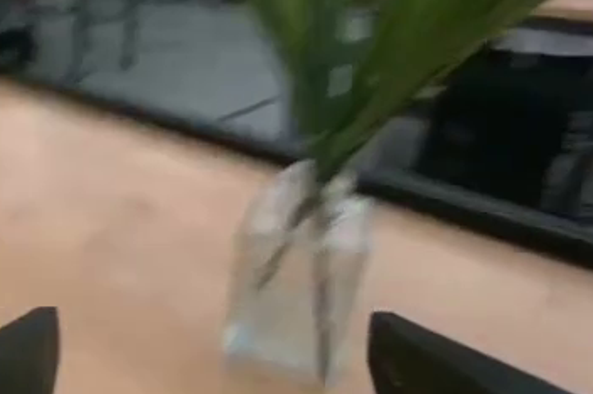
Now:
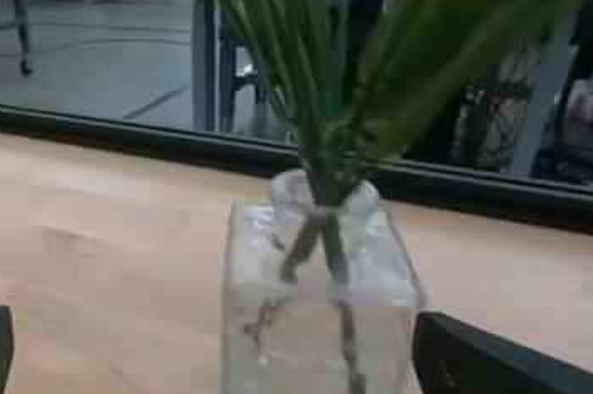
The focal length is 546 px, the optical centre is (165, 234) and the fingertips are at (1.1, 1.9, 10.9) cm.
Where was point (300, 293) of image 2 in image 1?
[289, 247]
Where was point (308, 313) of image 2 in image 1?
[292, 256]
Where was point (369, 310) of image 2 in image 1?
[332, 259]
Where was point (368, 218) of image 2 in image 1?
[346, 197]
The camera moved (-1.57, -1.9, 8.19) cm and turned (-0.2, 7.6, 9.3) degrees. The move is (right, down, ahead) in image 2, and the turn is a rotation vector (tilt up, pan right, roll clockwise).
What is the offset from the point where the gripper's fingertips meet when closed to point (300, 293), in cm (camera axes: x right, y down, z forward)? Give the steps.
Match in image 1: (289, 247)
Lens distortion: small
Corrected for the turn = (289, 247) rotated by (0.2, -7.6, -9.3) degrees = (215, 231)
Shift in x = 215 - 300 = -85 px
Pixels from centre = 215 - 165 = 50 px
Depth = (focal length * move right - pixels from centre * move ahead) / shift = (546 * (-1.57) - 50 * 8.19) / (-85) = (-857.22 - 409.5) / (-85) = -1266.72 / (-85) = 14.9 cm
Right of the camera = (x - centre x) * depth / focal length = (300 - 165) * 14.9 / 546 = 3.7 cm
Down from the camera = (y - centre y) * depth / focal length = (293 - 234) * 14.9 / 546 = 1.6 cm
From the fingertips = (right, down, depth) - fingertips = (3.7, 1.6, 14.9) - (1.1, 1.9, 10.9) = (2.6, -0.3, 4.0) cm
Is that point where the fingertips would close? no
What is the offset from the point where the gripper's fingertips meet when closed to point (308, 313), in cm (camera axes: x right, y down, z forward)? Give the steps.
Match in image 1: (292, 256)
Lens distortion: small
Corrected for the turn = (292, 256) rotated by (0.2, -7.6, -9.3) degrees = (219, 239)
Shift in x = 219 - 308 = -89 px
Pixels from centre = 219 - 165 = 54 px
Depth = (focal length * move right - pixels from centre * move ahead) / shift = (546 * (-1.57) - 54 * 8.19) / (-89) = (-857.22 - 442.26) / (-89) = -1299.48 / (-89) = 14.6 cm
Right of the camera = (x - centre x) * depth / focal length = (308 - 165) * 14.6 / 546 = 3.8 cm
Down from the camera = (y - centre y) * depth / focal length = (313 - 234) * 14.6 / 546 = 2.1 cm
From the fingertips = (right, down, depth) - fingertips = (3.8, 2.1, 14.6) - (1.1, 1.9, 10.9) = (2.7, 0.2, 3.7) cm
Is that point where the fingertips would close? no
